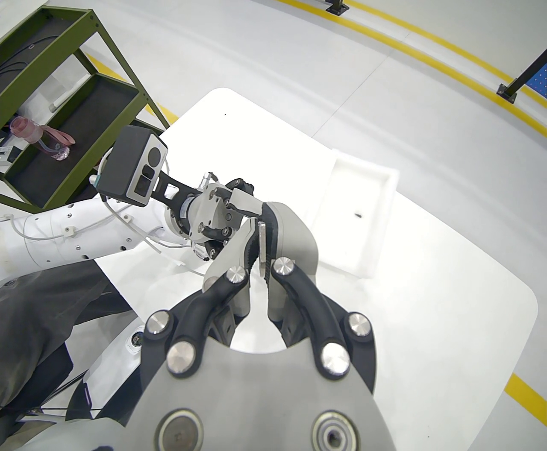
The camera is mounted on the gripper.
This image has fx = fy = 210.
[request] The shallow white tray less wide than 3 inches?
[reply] no
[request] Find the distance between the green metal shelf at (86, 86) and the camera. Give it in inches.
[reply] 35.6 inches
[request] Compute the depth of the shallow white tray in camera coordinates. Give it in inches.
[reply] 18.0 inches
